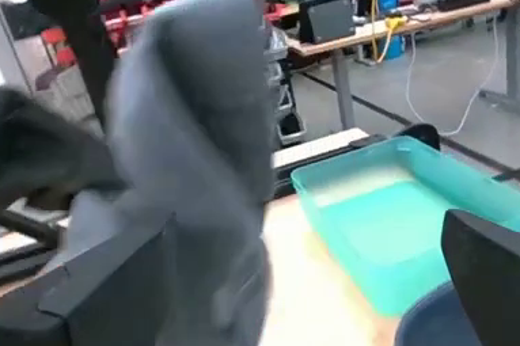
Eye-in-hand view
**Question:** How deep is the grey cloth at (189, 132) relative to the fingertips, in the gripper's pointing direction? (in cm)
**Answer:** 2.2

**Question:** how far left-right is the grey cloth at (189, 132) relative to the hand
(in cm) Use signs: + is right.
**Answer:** -3.2

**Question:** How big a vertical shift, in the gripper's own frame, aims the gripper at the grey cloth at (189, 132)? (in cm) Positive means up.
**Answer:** 1.8

